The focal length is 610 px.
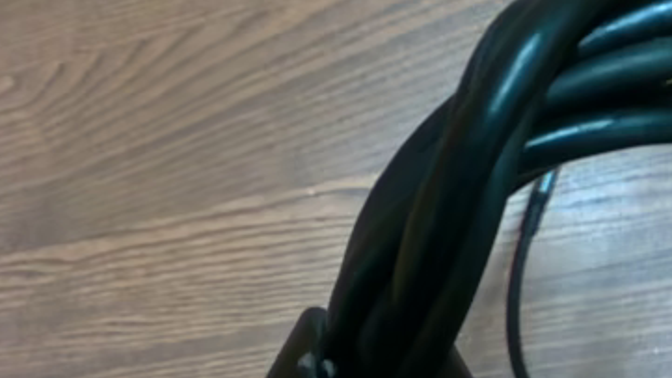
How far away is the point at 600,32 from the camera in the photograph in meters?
0.069

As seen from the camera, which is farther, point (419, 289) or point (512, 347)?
point (512, 347)

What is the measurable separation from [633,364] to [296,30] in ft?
0.863

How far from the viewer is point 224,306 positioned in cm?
35.6

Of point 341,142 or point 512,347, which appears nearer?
point 512,347

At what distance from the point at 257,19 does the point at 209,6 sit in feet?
0.120

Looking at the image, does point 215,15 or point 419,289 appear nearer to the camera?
point 419,289

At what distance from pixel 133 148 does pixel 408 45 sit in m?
0.183

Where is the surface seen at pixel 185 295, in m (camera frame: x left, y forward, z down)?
(0.086, 0.363, 0.060)

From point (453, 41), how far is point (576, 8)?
0.948ft

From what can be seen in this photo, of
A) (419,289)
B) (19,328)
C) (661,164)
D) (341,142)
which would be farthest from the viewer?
(19,328)

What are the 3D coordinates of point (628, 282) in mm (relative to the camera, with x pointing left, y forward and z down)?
(-148, 299, 47)

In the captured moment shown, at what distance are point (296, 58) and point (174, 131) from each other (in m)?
0.089

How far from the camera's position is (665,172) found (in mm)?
302

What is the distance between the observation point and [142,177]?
38.4 centimetres

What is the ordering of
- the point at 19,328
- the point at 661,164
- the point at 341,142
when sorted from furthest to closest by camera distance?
the point at 19,328 > the point at 341,142 > the point at 661,164

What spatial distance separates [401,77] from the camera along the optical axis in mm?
349

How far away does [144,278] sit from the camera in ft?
1.220

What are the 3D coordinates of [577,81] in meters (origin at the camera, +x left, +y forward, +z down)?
(-0.029, 0.068, -0.013)

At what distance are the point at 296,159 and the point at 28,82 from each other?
203mm

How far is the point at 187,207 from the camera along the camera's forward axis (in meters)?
0.372

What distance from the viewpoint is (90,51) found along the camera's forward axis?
412 millimetres

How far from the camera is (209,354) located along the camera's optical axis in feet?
1.160
